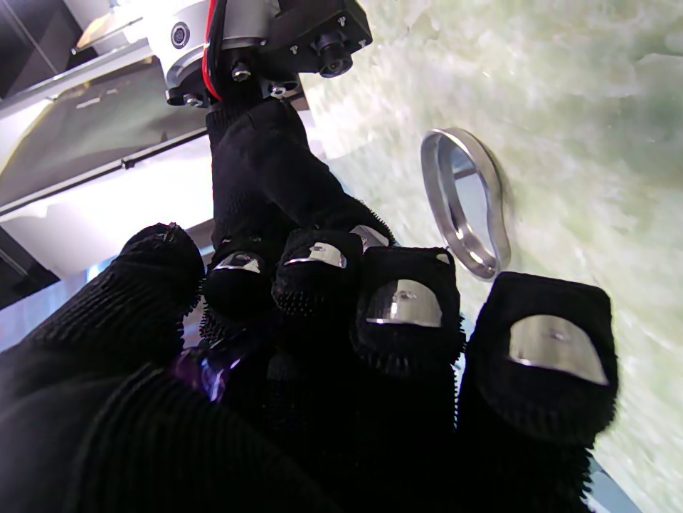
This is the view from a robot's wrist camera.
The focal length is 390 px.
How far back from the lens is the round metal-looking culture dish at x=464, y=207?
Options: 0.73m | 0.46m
0.46m
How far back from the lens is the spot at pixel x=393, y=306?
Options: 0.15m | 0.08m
0.08m
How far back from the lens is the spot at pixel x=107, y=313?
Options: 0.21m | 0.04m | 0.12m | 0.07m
0.07m
